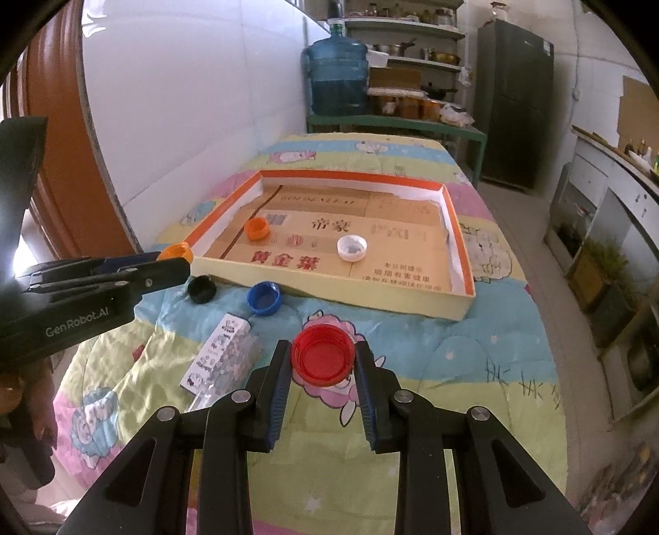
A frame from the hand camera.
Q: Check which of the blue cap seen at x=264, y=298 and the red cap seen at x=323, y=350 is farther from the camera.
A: the blue cap
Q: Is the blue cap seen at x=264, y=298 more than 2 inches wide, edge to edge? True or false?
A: false
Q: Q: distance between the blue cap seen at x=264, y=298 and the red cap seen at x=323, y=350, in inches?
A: 5.0 inches
